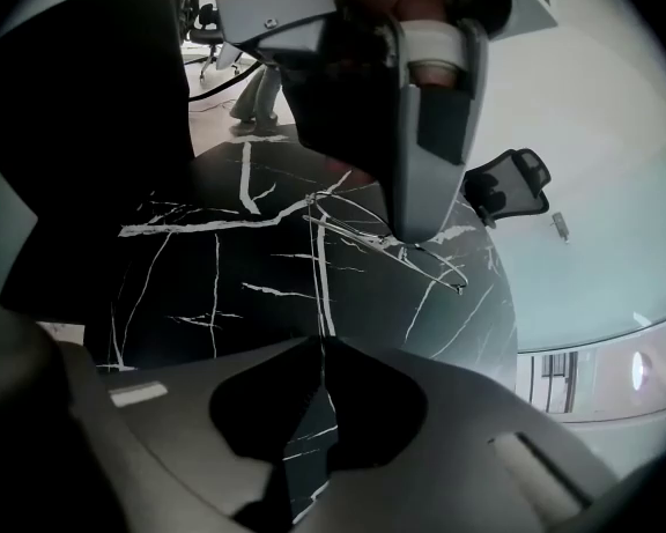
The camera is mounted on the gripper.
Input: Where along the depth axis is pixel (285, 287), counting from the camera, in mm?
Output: 141 millimeters
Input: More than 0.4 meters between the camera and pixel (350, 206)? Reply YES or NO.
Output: NO
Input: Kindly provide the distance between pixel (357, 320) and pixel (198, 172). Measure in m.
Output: 0.213 meters
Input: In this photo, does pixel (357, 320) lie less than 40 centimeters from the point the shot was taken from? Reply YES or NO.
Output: YES
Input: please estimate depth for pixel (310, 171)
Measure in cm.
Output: 18.5 centimeters
